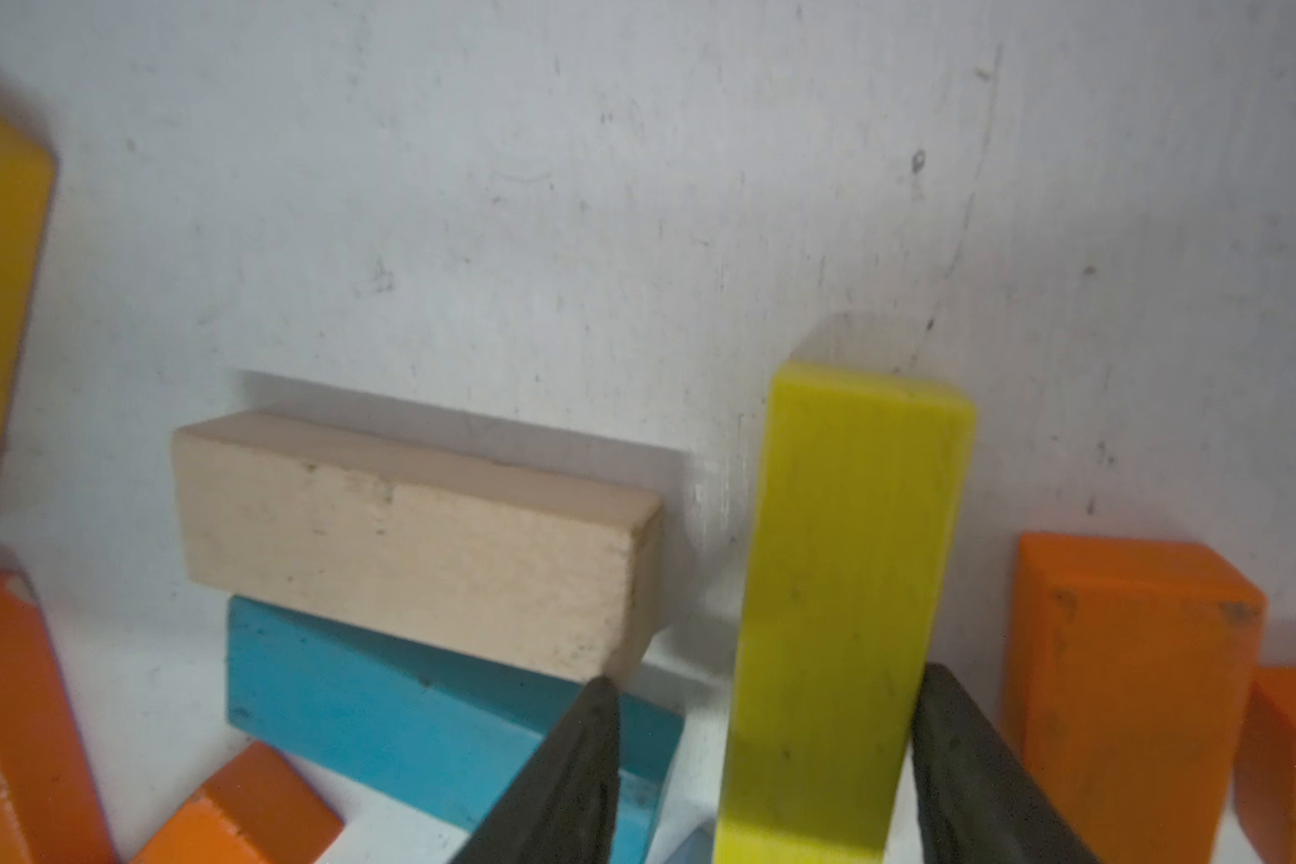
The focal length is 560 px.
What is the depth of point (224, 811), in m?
0.120
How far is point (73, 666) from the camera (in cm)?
13.3
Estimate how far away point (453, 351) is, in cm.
9.9
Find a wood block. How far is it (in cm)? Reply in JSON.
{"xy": [412, 539], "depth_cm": 9.6}
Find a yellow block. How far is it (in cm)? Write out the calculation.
Pixel: (853, 557)
Edge pixels: (740, 609), (931, 634)
Span in pixels = √((931 - 740)² + (634 - 609)²) = 193 px
True span ≈ 2.8 cm
Depth = focal length × true span / span in pixels = 560 × 2.8 / 193 = 8.1 cm
